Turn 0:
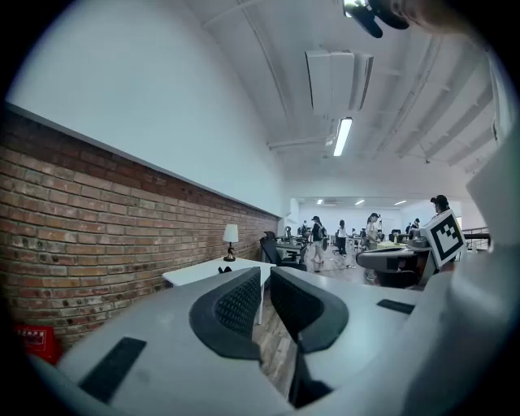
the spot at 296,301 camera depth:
0.07 meters.
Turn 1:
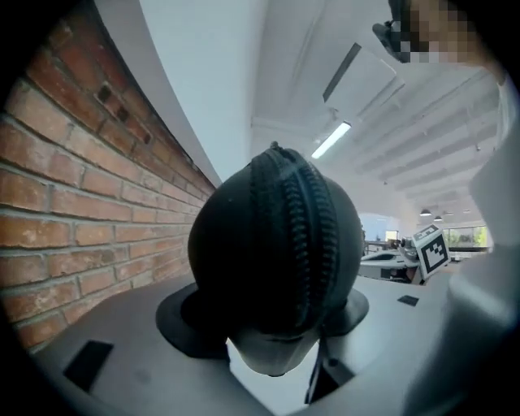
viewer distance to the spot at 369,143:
2.10 meters.
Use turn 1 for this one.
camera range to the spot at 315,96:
1.41 meters.
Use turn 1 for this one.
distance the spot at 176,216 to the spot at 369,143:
3.58 meters.
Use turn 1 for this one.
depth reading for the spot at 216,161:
0.61 meters.
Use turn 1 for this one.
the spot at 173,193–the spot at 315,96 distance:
2.21 meters.
